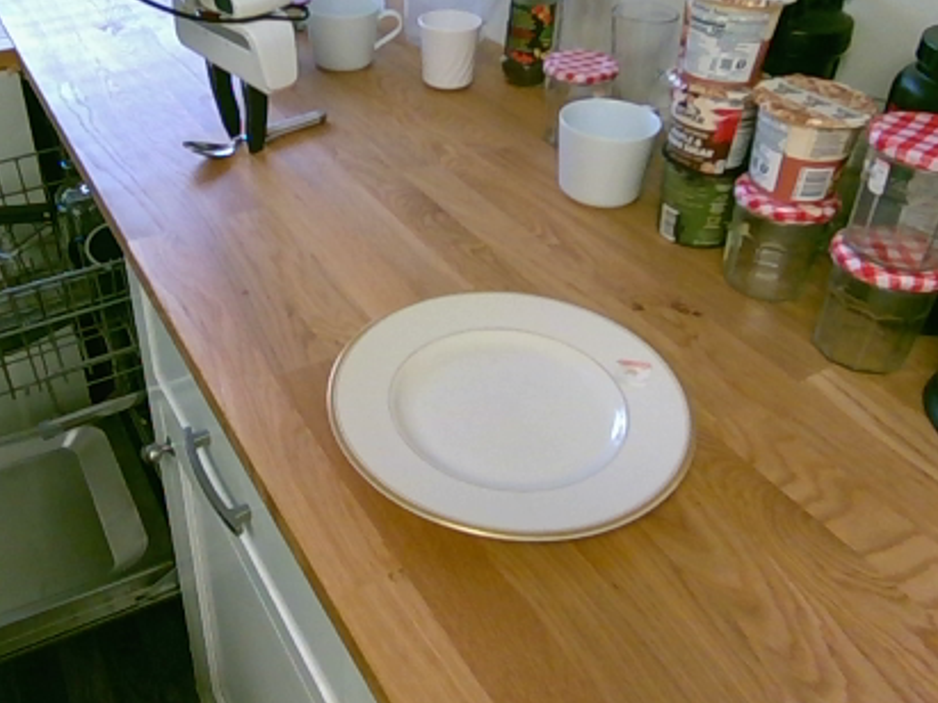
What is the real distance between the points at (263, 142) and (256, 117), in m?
0.037
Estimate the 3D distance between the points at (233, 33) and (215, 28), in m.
0.041
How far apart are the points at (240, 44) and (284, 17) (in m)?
0.058
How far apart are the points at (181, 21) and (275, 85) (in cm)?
18.5
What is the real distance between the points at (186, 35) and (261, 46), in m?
0.177
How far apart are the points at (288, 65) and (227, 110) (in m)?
0.155
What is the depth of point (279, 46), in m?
0.871
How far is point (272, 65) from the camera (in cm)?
87.3
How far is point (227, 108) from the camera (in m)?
1.012
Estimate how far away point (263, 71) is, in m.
0.872
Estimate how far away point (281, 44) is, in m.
0.872
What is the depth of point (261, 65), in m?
0.869
